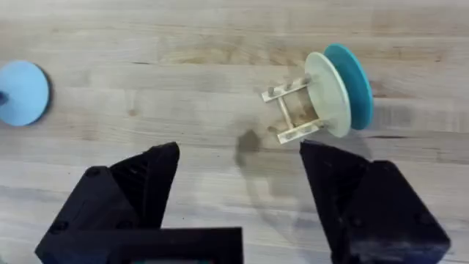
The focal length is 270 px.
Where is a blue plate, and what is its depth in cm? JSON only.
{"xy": [23, 93], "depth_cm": 47.7}
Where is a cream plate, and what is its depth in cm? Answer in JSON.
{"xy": [327, 94], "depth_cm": 33.7}
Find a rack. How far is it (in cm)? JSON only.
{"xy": [292, 112], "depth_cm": 41.3}
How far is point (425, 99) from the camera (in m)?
0.388
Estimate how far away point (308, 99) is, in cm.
41.1
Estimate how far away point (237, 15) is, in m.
0.429
